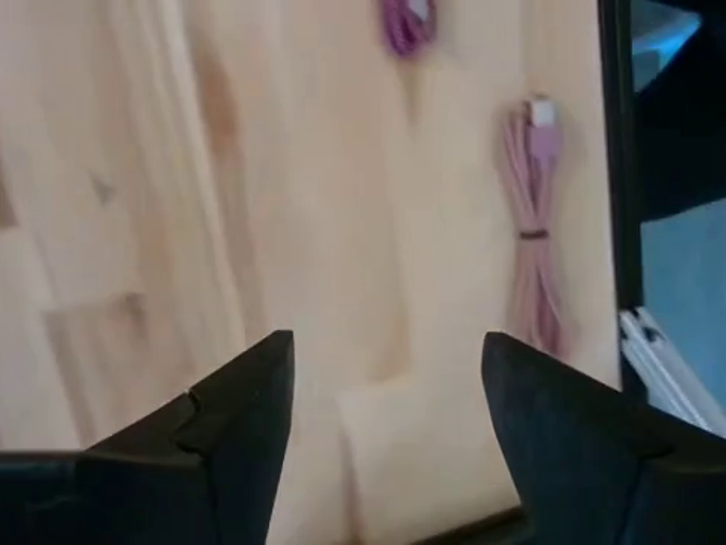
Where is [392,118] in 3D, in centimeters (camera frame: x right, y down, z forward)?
(1.5, -8.2, 26.3)

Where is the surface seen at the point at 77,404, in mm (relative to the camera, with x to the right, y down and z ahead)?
(-137, 64, 229)

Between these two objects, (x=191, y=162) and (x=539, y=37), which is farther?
(x=539, y=37)

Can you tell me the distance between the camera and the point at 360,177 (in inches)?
10.27

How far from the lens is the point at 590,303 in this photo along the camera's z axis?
320mm

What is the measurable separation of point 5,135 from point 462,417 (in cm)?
27.8

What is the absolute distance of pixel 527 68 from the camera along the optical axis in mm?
285

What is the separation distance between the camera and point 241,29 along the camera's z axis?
9.19 inches

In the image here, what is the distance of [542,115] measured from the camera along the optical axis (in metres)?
0.291

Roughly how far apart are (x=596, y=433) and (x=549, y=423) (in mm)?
12

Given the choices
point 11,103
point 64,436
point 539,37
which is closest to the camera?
point 11,103

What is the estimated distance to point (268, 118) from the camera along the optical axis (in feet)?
0.795

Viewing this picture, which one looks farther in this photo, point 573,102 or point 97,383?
point 573,102

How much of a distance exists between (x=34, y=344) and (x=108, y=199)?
2.98 inches

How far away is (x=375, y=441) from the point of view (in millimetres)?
282

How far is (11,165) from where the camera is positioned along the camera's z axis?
8.24 inches

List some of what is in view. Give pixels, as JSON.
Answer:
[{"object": "pink cable", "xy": [534, 227]}]
